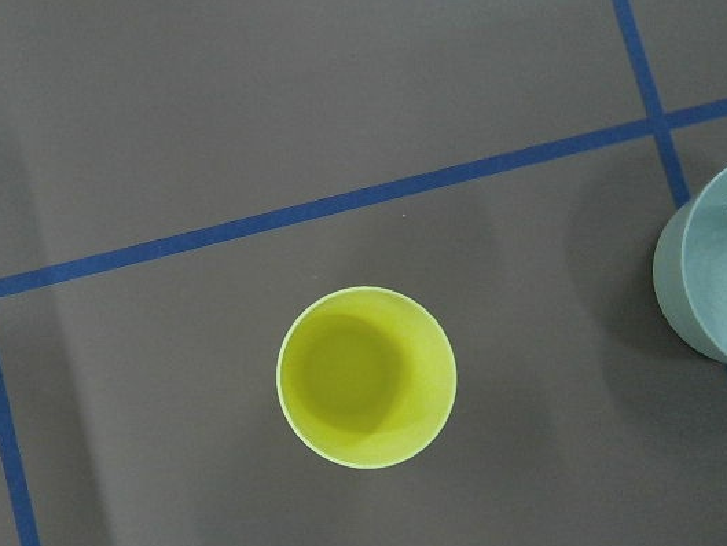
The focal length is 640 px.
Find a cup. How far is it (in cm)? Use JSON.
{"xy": [367, 374], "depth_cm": 33.4}
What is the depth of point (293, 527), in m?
0.34
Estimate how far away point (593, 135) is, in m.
0.35
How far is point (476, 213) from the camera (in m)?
0.35
